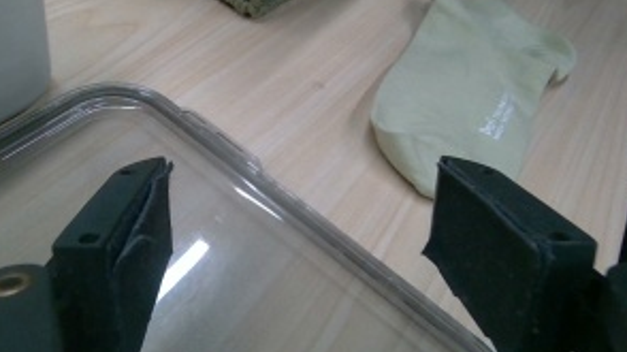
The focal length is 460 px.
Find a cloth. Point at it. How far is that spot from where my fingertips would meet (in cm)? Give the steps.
Where the fingertips would meet: pixel (298, 190), depth ≈ 11.4 cm
Cloth: pixel (478, 65), depth ≈ 26.0 cm
Forward = object depth − fingertip depth = 26.0 − 11.4 = 14.6 cm
Right of the fingertips ≈ 11.4 cm
Down from the fingertips ≈ -6.1 cm
Distance = √(forward² + right² + down²) = √(14.6² + 11.4² + (-6.1)²) = 19.5 cm
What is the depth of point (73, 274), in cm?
6.9
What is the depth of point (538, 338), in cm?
7.1
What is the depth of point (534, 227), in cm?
7.1
